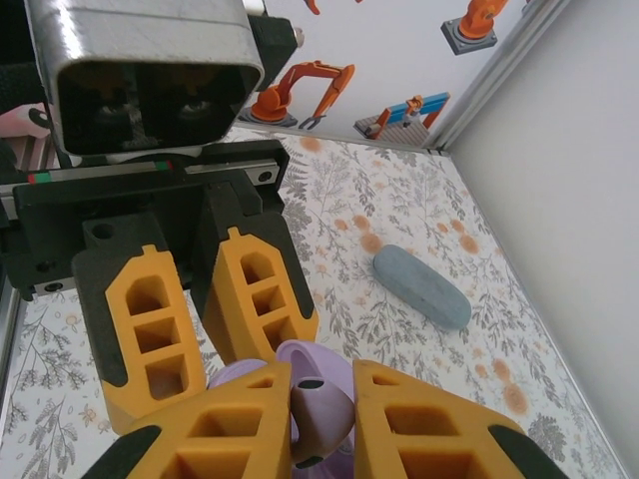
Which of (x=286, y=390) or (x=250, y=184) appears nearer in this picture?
(x=286, y=390)

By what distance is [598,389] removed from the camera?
0.620 m

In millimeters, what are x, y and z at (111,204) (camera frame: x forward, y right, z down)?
(119, -64, -11)

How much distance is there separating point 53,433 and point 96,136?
357mm

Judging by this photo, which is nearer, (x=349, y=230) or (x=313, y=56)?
(x=349, y=230)

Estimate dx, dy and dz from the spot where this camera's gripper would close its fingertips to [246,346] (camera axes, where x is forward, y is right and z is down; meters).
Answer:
(0.033, -0.025, 0.001)

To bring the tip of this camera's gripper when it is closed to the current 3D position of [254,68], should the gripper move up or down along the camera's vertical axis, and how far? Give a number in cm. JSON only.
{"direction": "up", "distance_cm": 7.1}

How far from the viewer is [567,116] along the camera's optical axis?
0.681 m

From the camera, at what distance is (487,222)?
76.1 cm

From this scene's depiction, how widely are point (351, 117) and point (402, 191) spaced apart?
7.86 inches

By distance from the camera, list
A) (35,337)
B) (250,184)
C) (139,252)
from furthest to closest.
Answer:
1. (35,337)
2. (250,184)
3. (139,252)

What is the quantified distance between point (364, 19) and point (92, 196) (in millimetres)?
634

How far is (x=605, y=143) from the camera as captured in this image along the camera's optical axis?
0.623 meters

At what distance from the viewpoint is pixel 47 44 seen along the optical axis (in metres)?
0.067

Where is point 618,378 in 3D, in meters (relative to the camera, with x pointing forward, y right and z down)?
(0.596, 0.456, 0.214)

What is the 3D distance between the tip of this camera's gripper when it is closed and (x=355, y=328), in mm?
427

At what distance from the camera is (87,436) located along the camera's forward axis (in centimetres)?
34.3

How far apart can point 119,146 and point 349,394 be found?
0.087 metres

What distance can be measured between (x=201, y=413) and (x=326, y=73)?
2.333 ft

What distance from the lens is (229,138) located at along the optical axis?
62.9 cm

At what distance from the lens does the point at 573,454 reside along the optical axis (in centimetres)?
52.2

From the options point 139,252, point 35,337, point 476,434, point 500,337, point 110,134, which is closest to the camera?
point 476,434

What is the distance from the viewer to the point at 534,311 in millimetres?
659

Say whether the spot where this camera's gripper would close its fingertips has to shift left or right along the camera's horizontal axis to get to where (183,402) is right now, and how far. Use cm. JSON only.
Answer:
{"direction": "left", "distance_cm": 2.6}

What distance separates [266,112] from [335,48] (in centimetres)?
17.2

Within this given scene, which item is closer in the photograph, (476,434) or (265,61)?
(476,434)

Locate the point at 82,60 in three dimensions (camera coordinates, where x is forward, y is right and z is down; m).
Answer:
(0.067, -0.041, -0.030)
